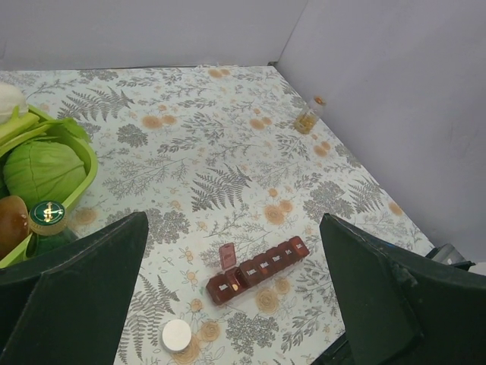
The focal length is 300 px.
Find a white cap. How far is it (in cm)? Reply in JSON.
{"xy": [176, 332], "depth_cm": 38.8}
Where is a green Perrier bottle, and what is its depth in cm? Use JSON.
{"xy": [48, 216], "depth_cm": 24.4}
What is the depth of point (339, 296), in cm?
12.6
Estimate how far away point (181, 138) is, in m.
0.62
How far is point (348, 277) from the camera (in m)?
0.11
